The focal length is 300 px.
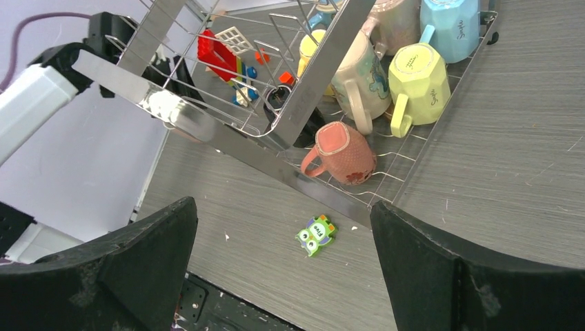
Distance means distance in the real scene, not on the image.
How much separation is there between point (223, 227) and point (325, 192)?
37.7cm

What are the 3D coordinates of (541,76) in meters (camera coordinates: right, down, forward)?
(0.396, -0.145, 0.462)

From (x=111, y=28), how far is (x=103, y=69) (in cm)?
31.0

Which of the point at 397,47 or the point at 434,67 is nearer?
the point at 434,67

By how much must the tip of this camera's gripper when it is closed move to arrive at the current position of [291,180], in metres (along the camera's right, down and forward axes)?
(0.006, -0.006, 0.166)

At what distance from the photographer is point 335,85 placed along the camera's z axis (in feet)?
1.49

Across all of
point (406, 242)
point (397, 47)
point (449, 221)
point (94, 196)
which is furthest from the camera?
point (94, 196)

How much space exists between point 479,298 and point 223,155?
0.69 m

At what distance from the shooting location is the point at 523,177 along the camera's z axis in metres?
0.43

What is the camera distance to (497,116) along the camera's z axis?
47.5cm

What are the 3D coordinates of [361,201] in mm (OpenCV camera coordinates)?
(130, 58, 536)

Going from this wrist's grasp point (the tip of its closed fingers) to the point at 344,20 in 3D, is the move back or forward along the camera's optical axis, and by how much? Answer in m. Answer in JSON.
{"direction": "forward", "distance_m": 0.061}

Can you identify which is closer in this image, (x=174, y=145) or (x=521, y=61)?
(x=521, y=61)

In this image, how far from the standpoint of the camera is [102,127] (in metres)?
0.78

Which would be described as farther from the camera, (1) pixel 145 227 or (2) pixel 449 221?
(2) pixel 449 221

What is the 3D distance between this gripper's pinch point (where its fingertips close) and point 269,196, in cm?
48.5

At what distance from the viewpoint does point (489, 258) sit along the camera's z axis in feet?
0.25

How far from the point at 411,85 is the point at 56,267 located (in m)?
0.42

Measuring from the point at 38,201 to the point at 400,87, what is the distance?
0.81m

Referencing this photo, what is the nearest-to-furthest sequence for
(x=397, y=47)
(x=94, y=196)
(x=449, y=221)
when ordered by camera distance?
(x=449, y=221)
(x=397, y=47)
(x=94, y=196)

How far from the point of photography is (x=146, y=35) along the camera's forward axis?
0.34 metres

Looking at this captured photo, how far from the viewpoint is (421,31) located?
459 mm

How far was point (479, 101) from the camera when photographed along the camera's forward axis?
19.44 inches

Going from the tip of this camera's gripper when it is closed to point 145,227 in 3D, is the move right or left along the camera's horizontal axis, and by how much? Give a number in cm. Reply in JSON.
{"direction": "left", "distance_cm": 4.6}

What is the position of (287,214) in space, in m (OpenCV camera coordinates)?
(-0.003, 0.090, 0.598)

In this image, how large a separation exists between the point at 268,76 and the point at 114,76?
0.54 metres

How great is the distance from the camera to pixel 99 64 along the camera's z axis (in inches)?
9.75
